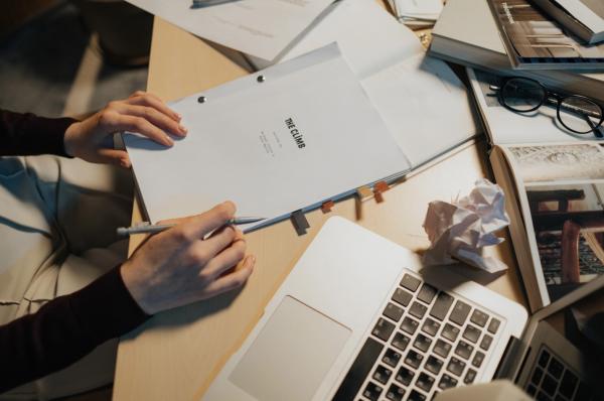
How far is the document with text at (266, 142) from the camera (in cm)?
62.3
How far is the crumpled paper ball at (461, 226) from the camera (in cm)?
52.7
